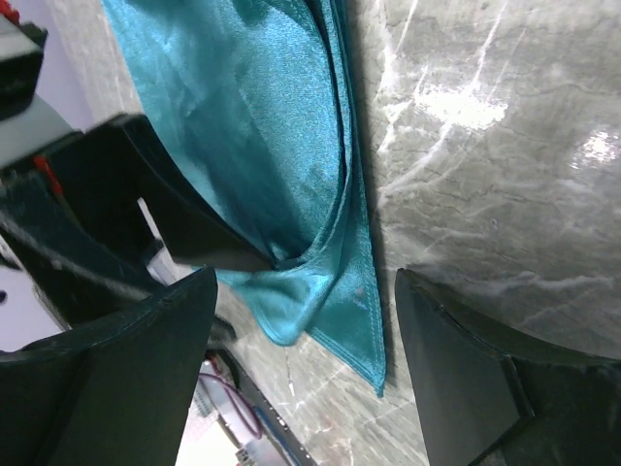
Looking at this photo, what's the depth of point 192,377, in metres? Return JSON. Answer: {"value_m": 0.122}
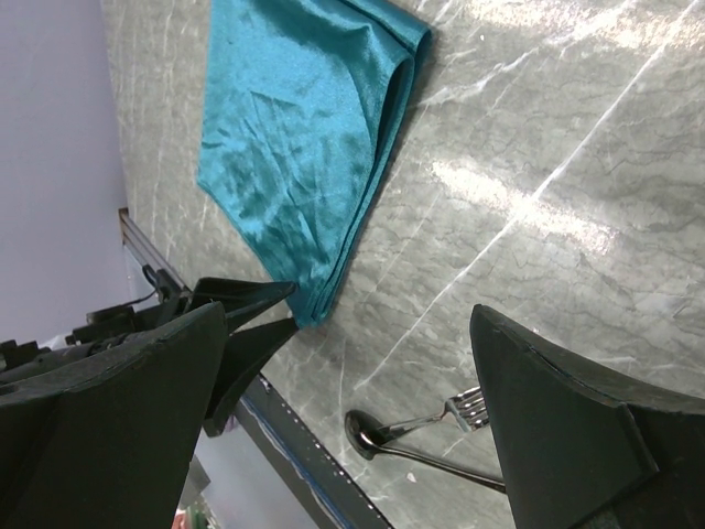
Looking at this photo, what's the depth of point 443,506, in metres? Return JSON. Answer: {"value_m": 0.318}
